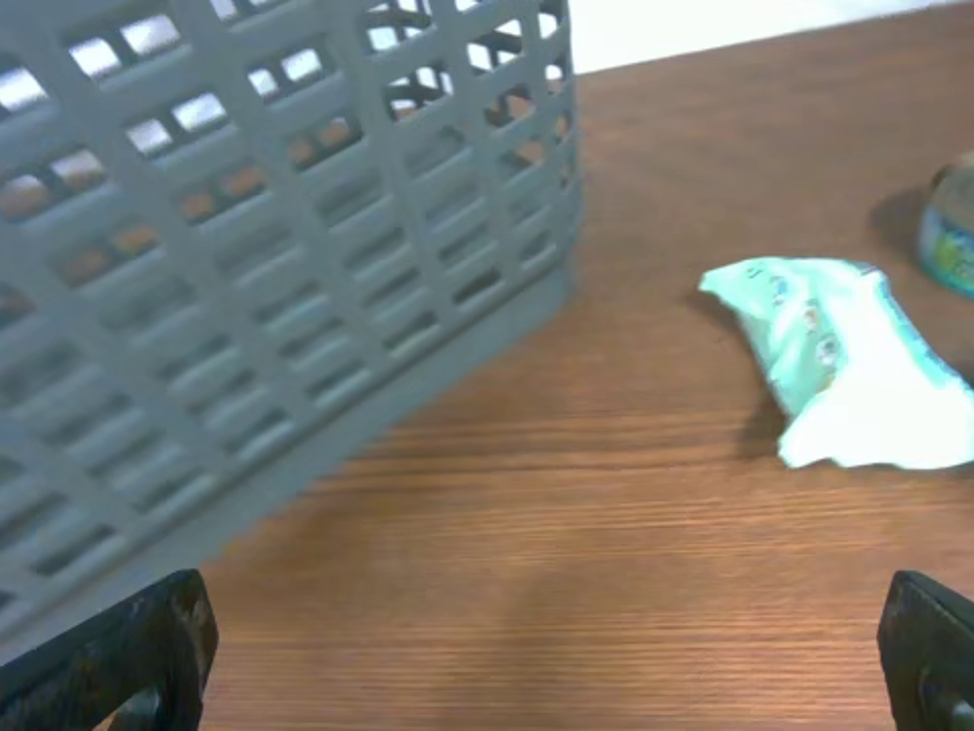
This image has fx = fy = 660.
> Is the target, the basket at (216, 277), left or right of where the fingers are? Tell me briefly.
Left.
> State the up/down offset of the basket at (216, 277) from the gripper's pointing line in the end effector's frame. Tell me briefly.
It's 0.3 inches up.
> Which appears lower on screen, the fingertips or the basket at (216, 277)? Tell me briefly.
The fingertips are lower in the picture.
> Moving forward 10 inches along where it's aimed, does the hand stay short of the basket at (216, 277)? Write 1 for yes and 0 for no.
0
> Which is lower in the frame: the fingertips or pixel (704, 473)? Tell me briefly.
In the frame, the fingertips appear lower than pixel (704, 473).
